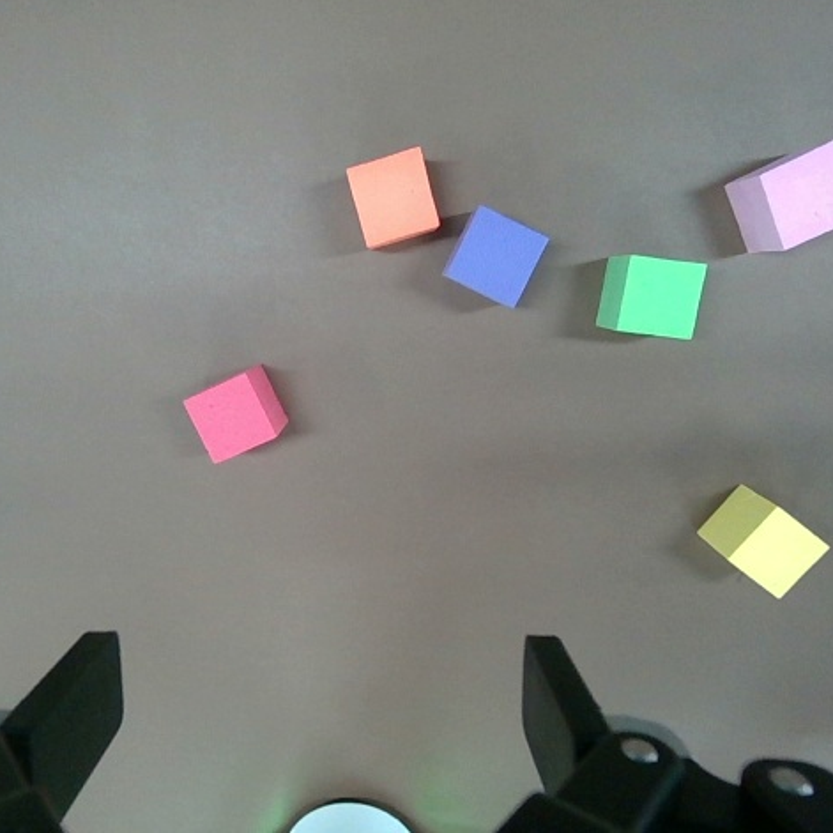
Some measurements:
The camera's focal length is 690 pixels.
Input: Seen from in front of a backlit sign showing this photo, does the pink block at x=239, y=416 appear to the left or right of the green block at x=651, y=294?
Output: left
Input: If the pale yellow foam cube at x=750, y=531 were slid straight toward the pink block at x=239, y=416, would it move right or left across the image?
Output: left
